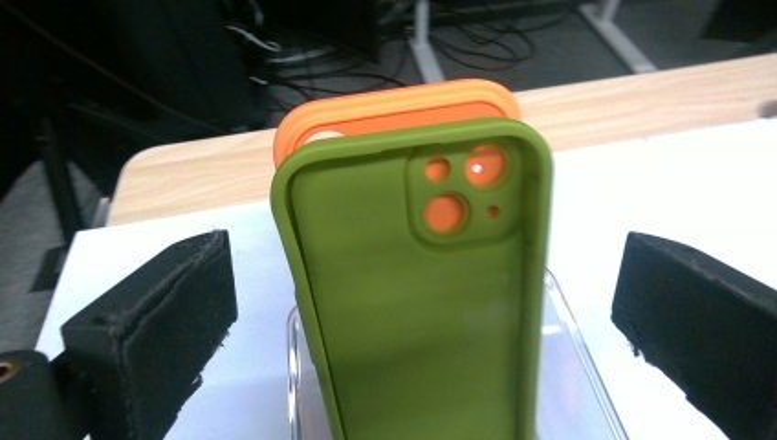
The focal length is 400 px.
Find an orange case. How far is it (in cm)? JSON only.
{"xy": [460, 99], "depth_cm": 11.0}
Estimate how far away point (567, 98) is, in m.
0.354
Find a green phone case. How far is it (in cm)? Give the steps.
Position in the image: (418, 286)
Opposite edges: (294, 279), (541, 279)
Size in pixels = 541 - 294 = 247 px
True size ≈ 7.6 cm
Depth = focal length · true size / size in pixels = 400 · 7.6 / 247 = 12.3 cm
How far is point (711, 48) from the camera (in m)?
1.533
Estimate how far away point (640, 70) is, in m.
1.463
